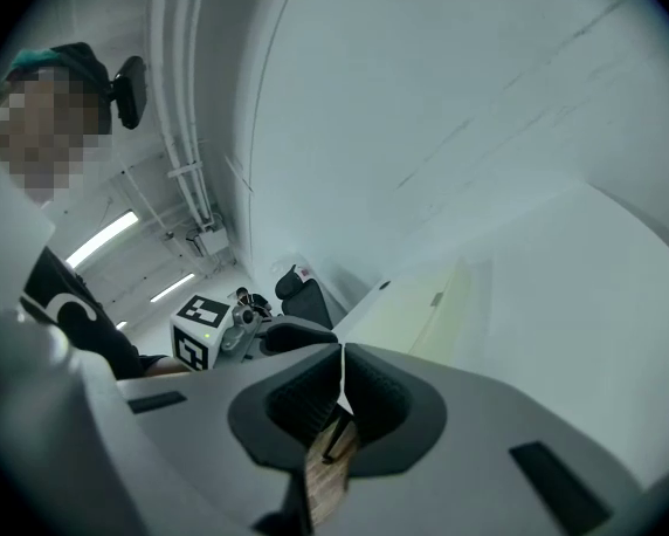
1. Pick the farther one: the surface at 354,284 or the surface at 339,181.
The surface at 354,284.
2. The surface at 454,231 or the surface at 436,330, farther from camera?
The surface at 454,231.
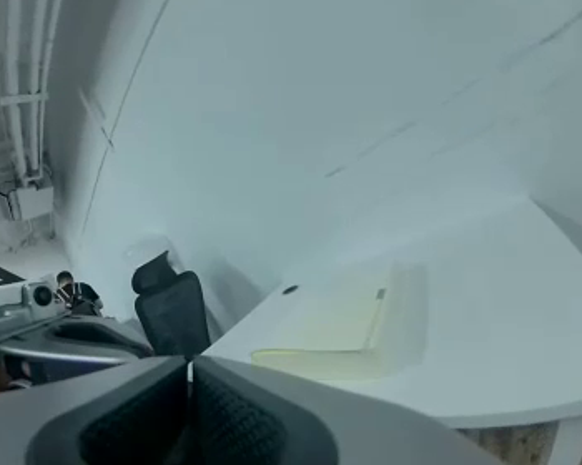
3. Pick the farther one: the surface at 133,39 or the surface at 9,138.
The surface at 9,138.
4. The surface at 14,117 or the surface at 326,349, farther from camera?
The surface at 14,117.
